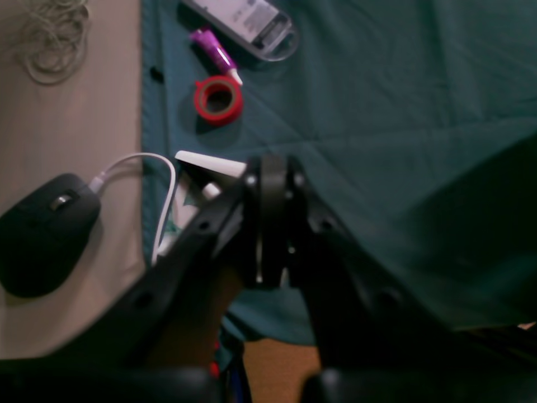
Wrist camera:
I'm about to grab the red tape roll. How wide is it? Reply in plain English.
The red tape roll is roughly 0.048m across.
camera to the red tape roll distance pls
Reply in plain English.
Along the camera's viewing axis, the red tape roll is 0.305m out.
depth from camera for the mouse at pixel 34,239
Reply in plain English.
The depth of the mouse at pixel 34,239 is 0.269m.
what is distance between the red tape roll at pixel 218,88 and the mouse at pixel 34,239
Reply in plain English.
Measured point to point, the red tape roll at pixel 218,88 and the mouse at pixel 34,239 are 0.220m apart.
